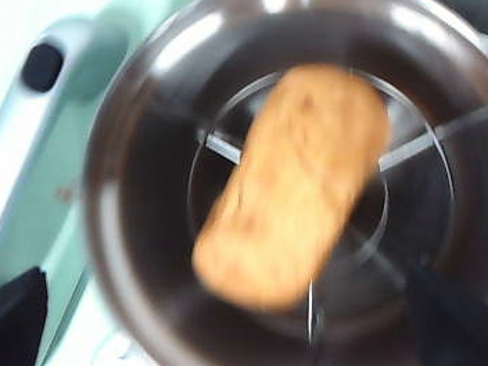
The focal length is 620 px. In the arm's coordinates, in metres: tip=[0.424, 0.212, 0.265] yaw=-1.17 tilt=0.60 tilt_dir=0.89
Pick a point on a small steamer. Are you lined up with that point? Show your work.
Small steamer: at (411, 277)
Going straight down, the gripper lands at: (310, 263)
Error right in the image ≈ 0.033 m
Error up in the image ≈ 0.002 m
Image right, in the arm's axes = (cos(yaw), sin(yaw)) = (cos(-1.17), sin(-1.17)) = (0.390, -0.921)
Image up, in the arm's axes = (-sin(yaw), cos(yaw)) = (0.921, 0.390)
Move = error right * image right + error up * image up = 0.033 * (0.390, -0.921) + 0.002 * (0.921, 0.390) = (0.015, -0.030) m
New position = tip + move = (0.424, 0.212) + (0.015, -0.030) = (0.439, 0.182) m
Length of the move = sqrt(0.015^2 + (-0.030)^2) = 0.034 m
Lined up (within 0.02 m)? 0.034 >= 0.02, so no
